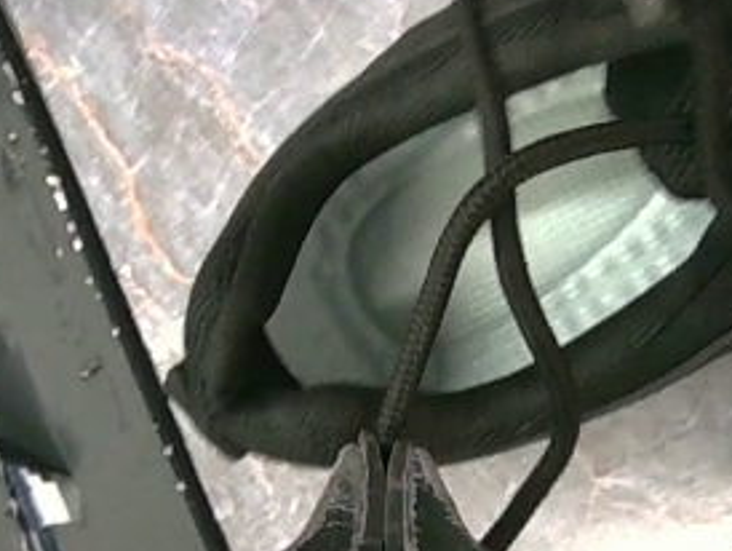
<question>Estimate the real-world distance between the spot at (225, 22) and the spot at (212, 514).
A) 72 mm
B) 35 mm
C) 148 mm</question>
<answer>C) 148 mm</answer>
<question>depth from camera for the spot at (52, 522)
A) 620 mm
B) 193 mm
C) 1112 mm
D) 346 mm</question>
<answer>D) 346 mm</answer>
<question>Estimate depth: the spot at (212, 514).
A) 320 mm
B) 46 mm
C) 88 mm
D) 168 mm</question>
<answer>A) 320 mm</answer>
